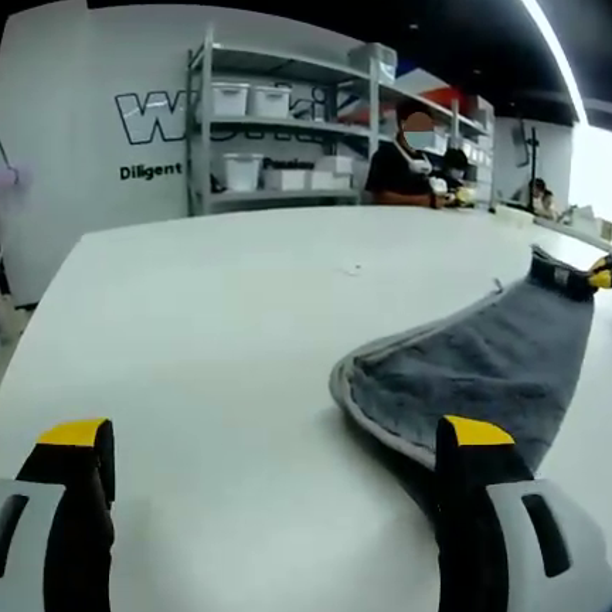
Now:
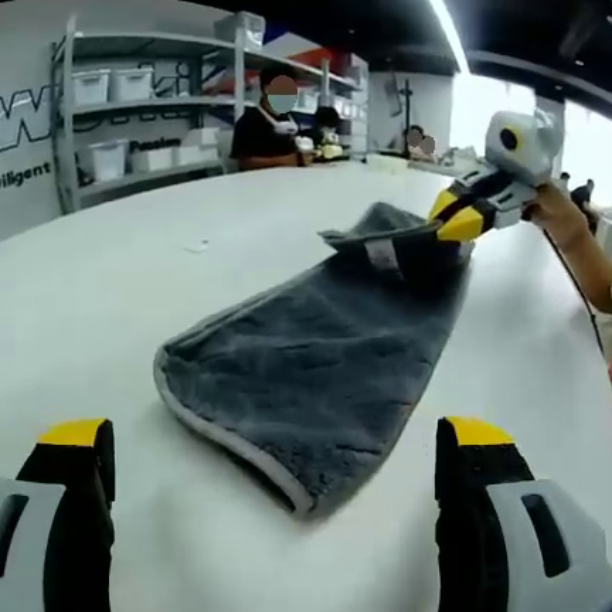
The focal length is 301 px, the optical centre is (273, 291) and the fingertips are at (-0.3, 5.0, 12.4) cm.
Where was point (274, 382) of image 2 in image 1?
[444, 408]
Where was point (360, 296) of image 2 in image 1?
[510, 342]
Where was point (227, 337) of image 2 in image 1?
[401, 360]
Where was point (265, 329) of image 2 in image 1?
[432, 359]
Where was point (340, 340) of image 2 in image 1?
[496, 380]
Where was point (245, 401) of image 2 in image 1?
[421, 421]
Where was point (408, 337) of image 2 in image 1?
[548, 385]
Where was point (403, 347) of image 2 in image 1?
[544, 394]
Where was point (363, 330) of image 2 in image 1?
[511, 374]
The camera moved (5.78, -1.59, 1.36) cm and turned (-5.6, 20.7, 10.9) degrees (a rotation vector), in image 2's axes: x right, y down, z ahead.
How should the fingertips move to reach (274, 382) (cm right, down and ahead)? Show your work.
In image 1: (444, 408)
Lens distortion: too large to triangulate
Estimated depth ≈ 18.4 cm
Right of the camera ≈ 0.1 cm
Down from the camera ≈ 5.8 cm
From the fingertips = (right, down, depth) - fingertips = (0.1, 5.8, 18.4) - (-0.3, 5.0, 12.4) = (0.4, 0.8, 6.0) cm
Would closing now pinch that exact spot? no
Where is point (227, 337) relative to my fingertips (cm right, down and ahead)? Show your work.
In image 1: (401, 360)
Lens distortion: too large to triangulate
Estimated depth ≈ 22.2 cm
Right of the camera = (x - centre x) * depth / focal length = (227 - 273) * 22.2 / 301 = -3.4 cm
Down from the camera = (y - centre y) * depth / focal length = (337 - 291) * 22.2 / 301 = 3.4 cm
From the fingertips = (right, down, depth) - fingertips = (-3.4, 3.4, 22.2) - (-0.3, 5.0, 12.4) = (-3.1, -1.6, 9.8) cm
Would closing now pinch that exact spot? no
